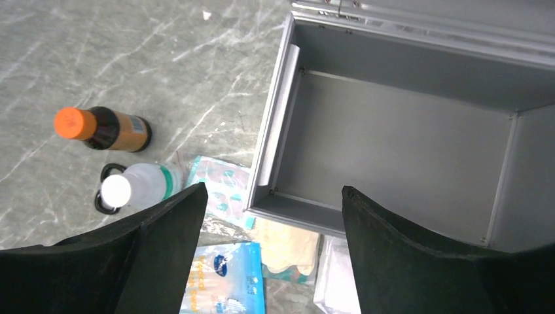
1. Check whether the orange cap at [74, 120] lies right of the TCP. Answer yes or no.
no
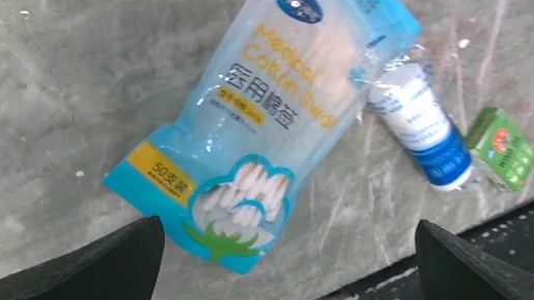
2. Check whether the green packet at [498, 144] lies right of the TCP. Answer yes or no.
yes
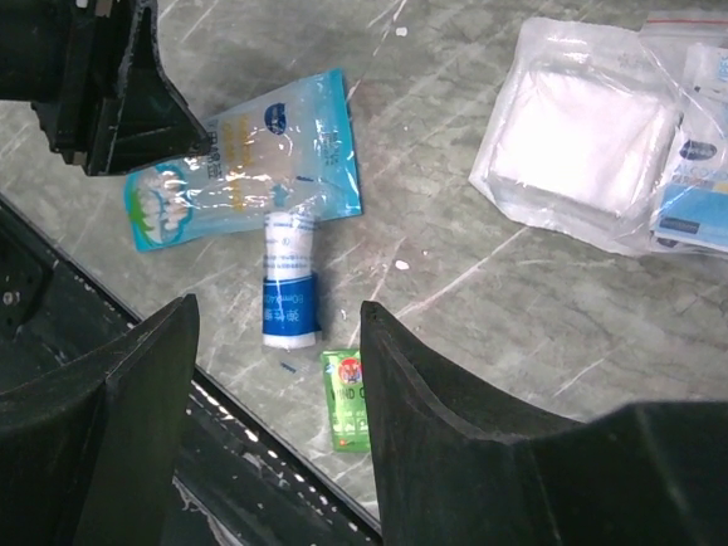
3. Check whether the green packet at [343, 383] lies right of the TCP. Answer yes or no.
yes
